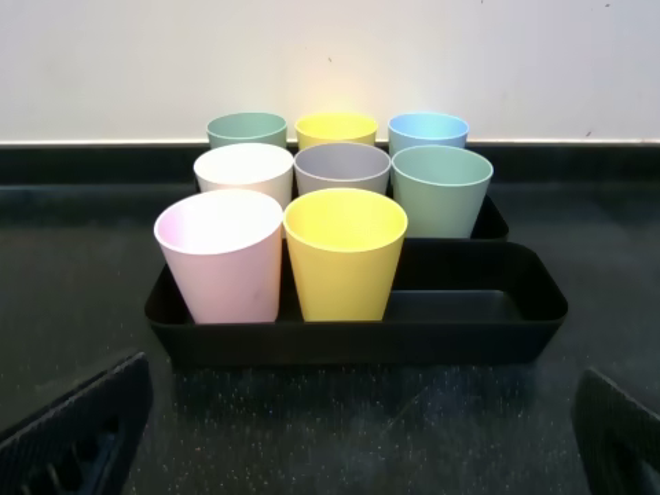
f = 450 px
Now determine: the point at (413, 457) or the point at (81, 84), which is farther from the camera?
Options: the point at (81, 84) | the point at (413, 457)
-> the point at (81, 84)
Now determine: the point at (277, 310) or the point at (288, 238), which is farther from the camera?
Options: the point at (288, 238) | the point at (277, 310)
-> the point at (277, 310)
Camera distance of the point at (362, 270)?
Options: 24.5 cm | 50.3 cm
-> 24.5 cm
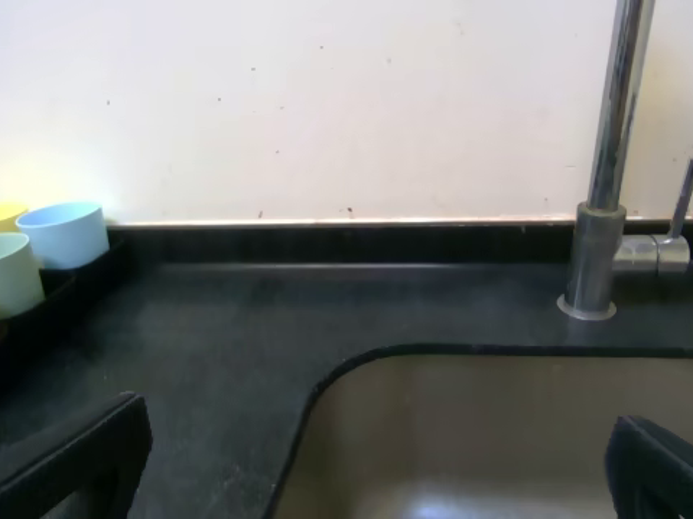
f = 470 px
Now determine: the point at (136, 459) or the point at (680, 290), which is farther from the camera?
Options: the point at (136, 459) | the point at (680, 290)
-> the point at (680, 290)
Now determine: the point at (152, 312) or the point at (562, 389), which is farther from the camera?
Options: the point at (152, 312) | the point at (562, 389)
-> the point at (152, 312)
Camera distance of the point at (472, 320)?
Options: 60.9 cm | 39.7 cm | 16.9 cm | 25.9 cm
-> 39.7 cm
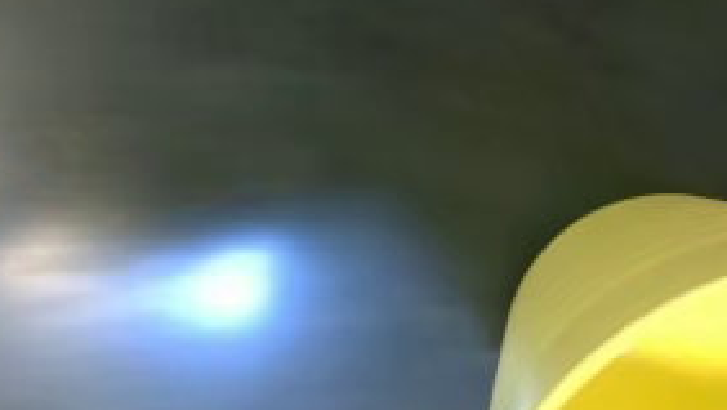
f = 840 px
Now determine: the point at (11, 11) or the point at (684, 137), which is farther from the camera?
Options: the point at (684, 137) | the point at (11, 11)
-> the point at (684, 137)
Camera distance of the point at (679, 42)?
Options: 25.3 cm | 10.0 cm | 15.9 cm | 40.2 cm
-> 15.9 cm
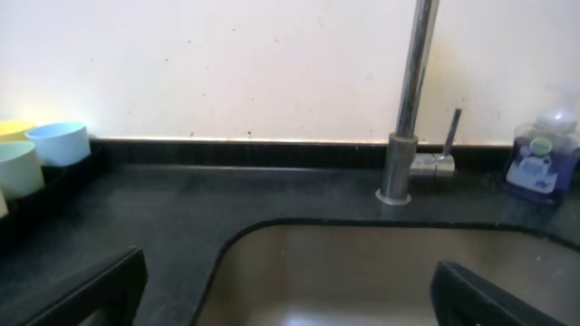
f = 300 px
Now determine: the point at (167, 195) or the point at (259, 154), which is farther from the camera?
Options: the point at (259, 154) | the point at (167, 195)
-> the point at (259, 154)
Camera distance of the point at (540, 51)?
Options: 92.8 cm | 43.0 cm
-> 43.0 cm
